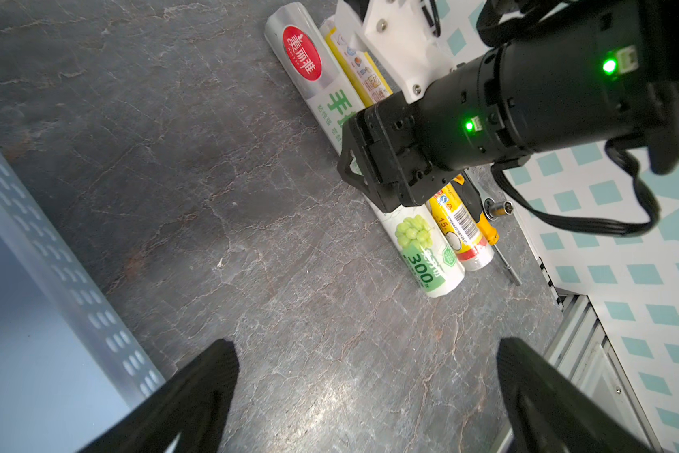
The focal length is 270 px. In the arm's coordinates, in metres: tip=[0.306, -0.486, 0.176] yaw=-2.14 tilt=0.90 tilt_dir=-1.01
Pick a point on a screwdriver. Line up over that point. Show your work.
Screwdriver: pixel (485, 210)
Where the gripper would land: (274, 324)
Gap right in the picture ≈ 0.254 m
Gap up in the picture ≈ 0.121 m
Picture right, in the arm's axes = (cos(yaw), sin(yaw)) = (cos(-2.14), sin(-2.14)) = (-0.539, -0.842)
Picture up, in the arm's axes = (-sin(yaw), cos(yaw)) = (0.842, -0.539)
Move = gap right · picture right + gap up · picture up = 0.254 · (-0.539, -0.842) + 0.121 · (0.842, -0.539) = (-0.035, -0.279) m
New position = tip + move = (0.306, -0.486) + (-0.035, -0.279) = (0.271, -0.765) m
Length of the move = √((-0.035)² + (-0.279)²) = 0.281 m
Lined up to begin with (within 0.02 m)? 0.281 ≥ 0.02, so no
